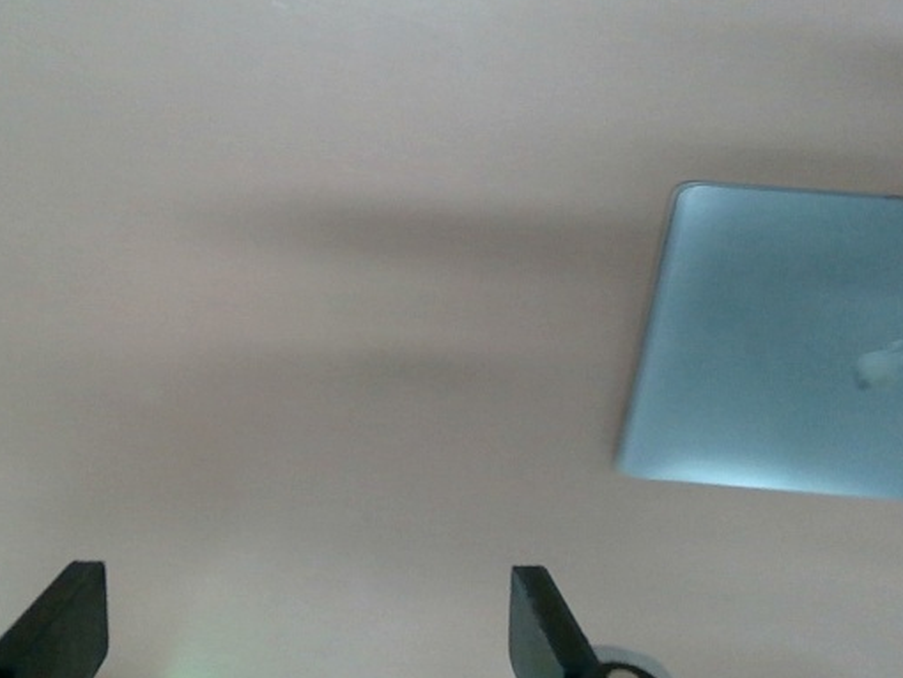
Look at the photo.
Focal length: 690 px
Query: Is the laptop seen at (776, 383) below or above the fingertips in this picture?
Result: above
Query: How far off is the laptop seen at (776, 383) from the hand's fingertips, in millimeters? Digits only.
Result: 415
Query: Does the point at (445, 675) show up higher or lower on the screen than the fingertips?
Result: lower
